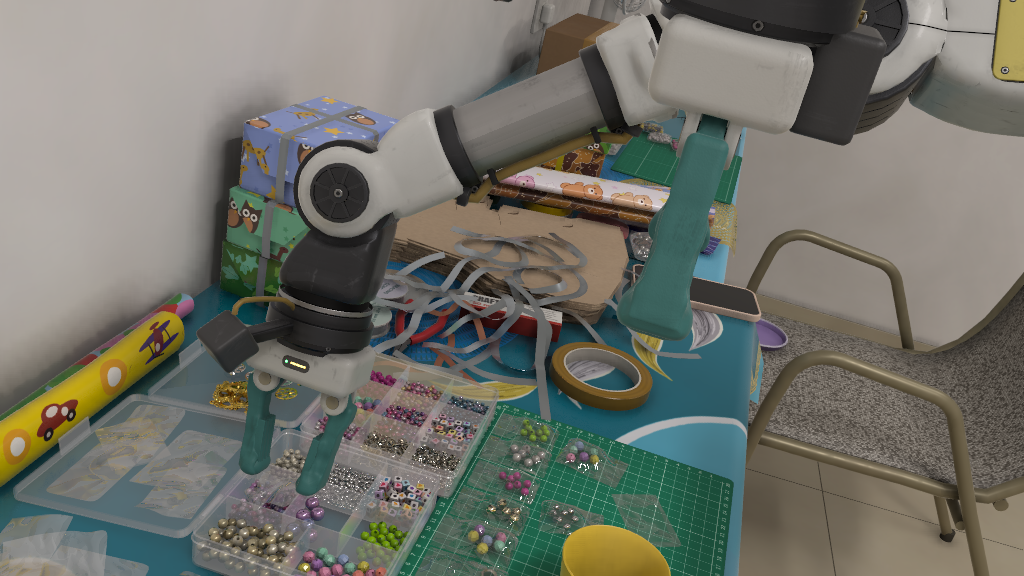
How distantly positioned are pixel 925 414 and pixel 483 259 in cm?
103.5

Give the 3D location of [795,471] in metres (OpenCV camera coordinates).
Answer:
(0.672, 0.435, 2.209)

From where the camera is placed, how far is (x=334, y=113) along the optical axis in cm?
91.5

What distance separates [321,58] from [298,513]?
0.56 metres

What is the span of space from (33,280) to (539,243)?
591 mm

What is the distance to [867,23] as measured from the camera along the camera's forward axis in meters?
0.51

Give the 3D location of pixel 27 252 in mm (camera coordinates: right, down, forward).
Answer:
(-340, -25, 654)

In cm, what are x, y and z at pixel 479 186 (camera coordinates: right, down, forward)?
(-2.1, -6.4, 59.2)

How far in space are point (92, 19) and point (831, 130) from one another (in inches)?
21.22

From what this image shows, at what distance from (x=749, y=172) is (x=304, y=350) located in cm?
235.9

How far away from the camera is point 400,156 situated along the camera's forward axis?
568 mm

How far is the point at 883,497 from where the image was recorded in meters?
2.19

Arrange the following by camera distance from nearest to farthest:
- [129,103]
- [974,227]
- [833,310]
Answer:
1. [129,103]
2. [974,227]
3. [833,310]

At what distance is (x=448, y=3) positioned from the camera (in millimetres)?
1412

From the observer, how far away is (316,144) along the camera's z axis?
0.83 meters

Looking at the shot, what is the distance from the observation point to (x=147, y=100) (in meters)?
0.74

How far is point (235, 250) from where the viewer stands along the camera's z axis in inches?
35.23

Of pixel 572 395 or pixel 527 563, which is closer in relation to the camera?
pixel 527 563

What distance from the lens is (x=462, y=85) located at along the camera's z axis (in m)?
1.63

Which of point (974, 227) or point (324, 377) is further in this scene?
point (974, 227)

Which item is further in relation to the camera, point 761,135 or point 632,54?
point 761,135

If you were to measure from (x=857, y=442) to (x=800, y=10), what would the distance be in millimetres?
1395

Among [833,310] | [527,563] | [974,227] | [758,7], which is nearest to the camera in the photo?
[758,7]
